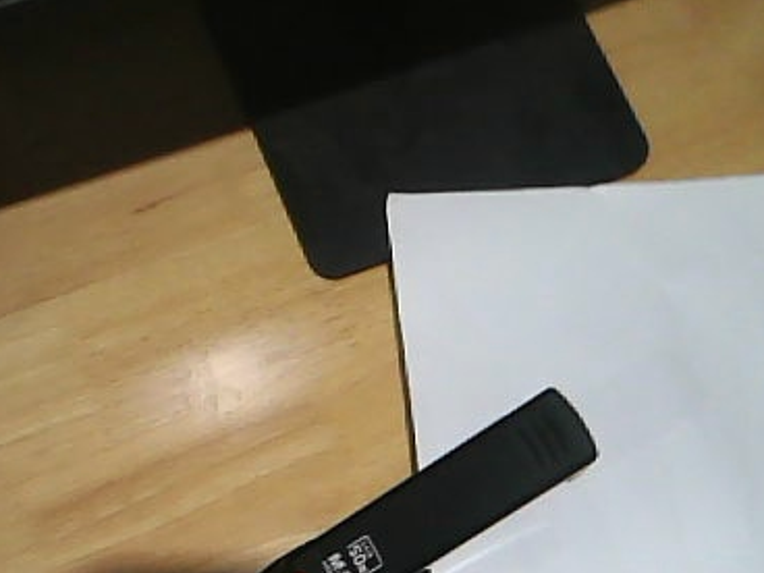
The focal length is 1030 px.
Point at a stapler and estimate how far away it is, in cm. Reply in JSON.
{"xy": [432, 524], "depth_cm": 38.1}
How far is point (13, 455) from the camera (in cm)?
44.6
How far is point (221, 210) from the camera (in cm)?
48.7
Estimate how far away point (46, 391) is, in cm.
45.7
